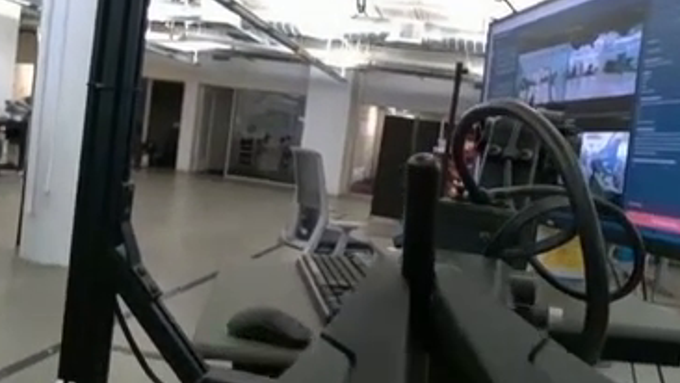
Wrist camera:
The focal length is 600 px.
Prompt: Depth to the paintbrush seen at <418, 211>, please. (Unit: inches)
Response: 4.0 inches

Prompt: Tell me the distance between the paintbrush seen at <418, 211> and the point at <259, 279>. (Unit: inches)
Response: 43.7 inches

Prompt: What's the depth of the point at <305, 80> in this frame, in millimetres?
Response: 5290 millimetres

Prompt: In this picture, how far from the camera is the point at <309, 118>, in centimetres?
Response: 537.4 centimetres

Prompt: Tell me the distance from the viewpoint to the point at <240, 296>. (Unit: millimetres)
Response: 1052 millimetres

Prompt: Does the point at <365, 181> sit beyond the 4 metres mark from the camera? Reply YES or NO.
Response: YES

